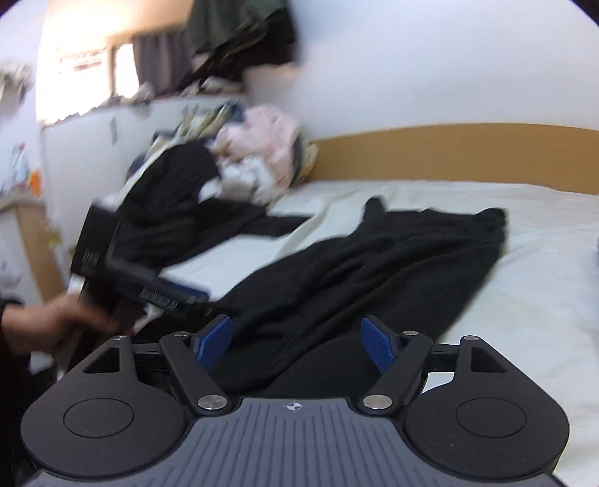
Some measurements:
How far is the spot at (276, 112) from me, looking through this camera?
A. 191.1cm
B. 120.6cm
B.
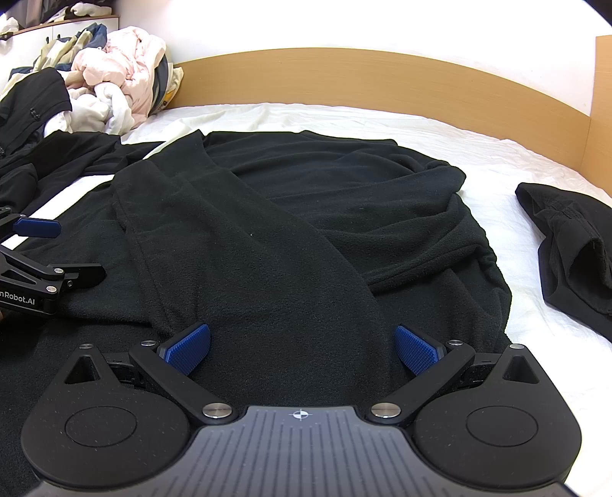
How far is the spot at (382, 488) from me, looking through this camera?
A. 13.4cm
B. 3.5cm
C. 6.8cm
B.
